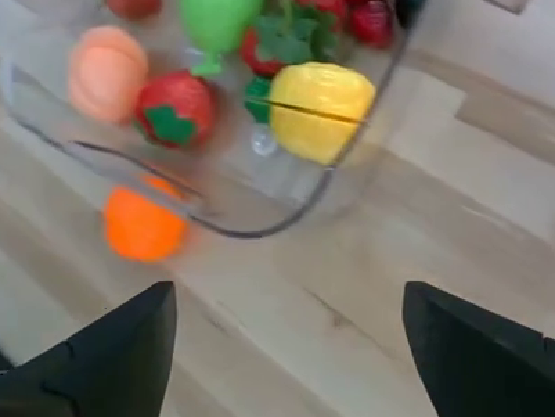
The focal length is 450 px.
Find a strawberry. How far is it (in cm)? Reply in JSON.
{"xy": [370, 15], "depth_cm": 22.7}
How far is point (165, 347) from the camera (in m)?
0.093
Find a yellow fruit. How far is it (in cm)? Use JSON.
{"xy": [319, 87], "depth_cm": 21.0}
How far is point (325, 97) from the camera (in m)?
0.208
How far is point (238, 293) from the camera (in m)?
0.272
